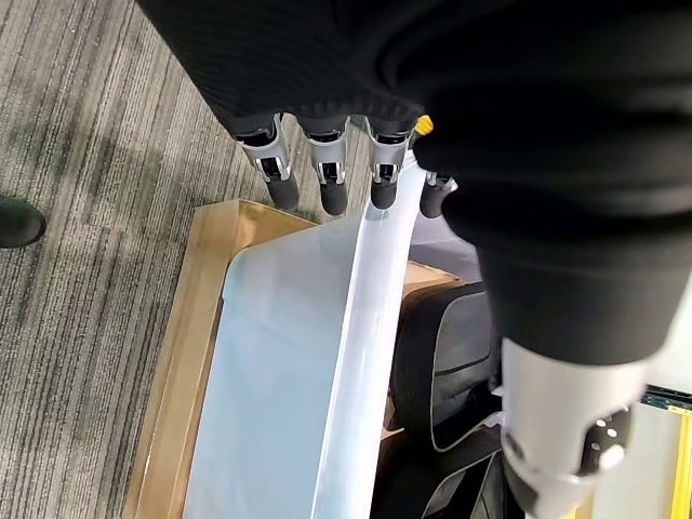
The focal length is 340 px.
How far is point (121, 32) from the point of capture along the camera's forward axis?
61.6cm

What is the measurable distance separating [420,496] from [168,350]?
19.89 inches

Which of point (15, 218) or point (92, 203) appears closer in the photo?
point (15, 218)

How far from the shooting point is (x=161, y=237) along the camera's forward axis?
2.138 feet

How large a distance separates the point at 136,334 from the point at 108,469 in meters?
0.237

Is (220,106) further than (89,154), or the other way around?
(89,154)

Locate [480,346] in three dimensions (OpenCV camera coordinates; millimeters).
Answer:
(172, 92, 459)

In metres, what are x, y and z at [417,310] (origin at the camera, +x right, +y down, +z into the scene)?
(0.062, 0.031, 0.325)

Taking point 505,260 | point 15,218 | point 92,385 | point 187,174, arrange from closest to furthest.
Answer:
1. point 505,260
2. point 15,218
3. point 92,385
4. point 187,174

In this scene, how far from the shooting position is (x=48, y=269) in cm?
55.0

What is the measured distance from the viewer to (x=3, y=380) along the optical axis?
51.4 centimetres

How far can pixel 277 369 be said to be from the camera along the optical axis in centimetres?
31.6

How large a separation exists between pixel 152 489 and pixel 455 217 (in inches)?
25.03

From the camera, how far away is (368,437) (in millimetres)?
181

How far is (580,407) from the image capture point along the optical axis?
0.220 feet

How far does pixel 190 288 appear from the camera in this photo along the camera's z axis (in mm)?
586

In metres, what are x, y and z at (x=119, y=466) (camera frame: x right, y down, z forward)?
(-0.416, 0.333, 0.602)

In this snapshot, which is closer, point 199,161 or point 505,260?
point 505,260

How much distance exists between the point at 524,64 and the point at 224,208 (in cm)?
55.7

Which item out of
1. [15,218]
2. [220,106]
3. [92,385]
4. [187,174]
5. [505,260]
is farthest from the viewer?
[187,174]

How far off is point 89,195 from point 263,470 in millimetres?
569

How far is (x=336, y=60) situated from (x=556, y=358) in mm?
70

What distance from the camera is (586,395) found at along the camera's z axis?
6.5 centimetres
